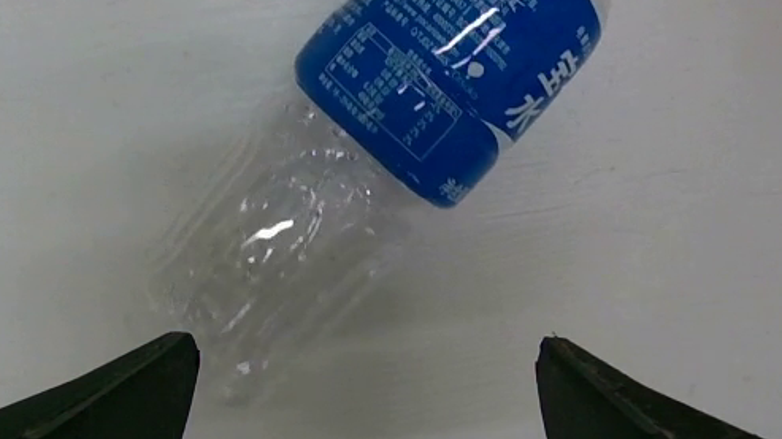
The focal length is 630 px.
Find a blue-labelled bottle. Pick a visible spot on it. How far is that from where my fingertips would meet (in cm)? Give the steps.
Where the fingertips would meet: pixel (363, 350), depth ≈ 14.9 cm
Blue-labelled bottle: pixel (478, 16), depth ≈ 15.1 cm
Forward = object depth − fingertip depth = 15.1 − 14.9 = 0.2 cm
Right of the fingertips ≈ 2.8 cm
Down from the fingertips ≈ -8.1 cm
Straight-line distance = √(forward² + right² + down²) = √(0.2² + 2.8² + (-8.1)²) = 8.6 cm
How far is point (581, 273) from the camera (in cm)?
24.9
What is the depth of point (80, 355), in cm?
24.8
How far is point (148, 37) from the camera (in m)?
0.203
